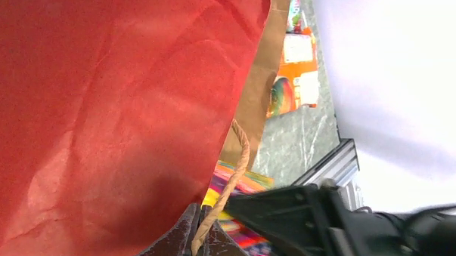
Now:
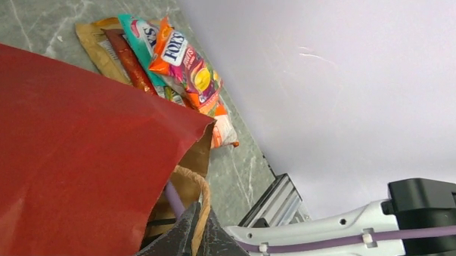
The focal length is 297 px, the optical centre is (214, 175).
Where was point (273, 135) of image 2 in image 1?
[353, 95]
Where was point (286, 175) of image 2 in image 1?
[352, 141]
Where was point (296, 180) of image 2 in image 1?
[360, 148]
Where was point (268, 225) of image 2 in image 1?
[317, 191]
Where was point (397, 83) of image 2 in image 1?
out of view
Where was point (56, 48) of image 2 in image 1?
out of view
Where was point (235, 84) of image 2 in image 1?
[330, 25]
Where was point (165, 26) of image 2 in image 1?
out of view
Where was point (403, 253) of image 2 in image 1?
out of view
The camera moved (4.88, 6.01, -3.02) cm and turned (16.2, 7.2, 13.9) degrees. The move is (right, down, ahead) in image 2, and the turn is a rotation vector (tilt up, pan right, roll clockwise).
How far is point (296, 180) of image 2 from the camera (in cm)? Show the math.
Same point in image 1: (360, 148)
Lens distortion: small
Corrected for the turn = (360, 148) rotated by (-16.2, -7.2, -13.9) degrees = (316, 203)
Shift in y = 203 - 180 = 23 px
Pixels from centre = 203 - 175 = 28 px
Depth = (focal length · move down - pixels from centre · move ahead) / shift = (297 · 6.01 - 28 · (-3.02)) / 23 = (1784.97 - (-84.56)) / 23 = 1869.53 / 23 = 81.3 cm
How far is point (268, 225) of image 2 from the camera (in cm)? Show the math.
Same point in image 1: (317, 191)
Lens distortion: small
Corrected for the turn = (317, 191) rotated by (-16.2, -7.2, -13.9) degrees = (292, 254)
Shift in y = 254 - 225 = 29 px
Pixels from centre = 254 - 175 = 79 px
Depth = (focal length · move down - pixels from centre · move ahead) / shift = (297 · 6.01 - 79 · (-3.02)) / 29 = (1784.97 - (-238.58)) / 29 = 2023.55 / 29 = 69.8 cm
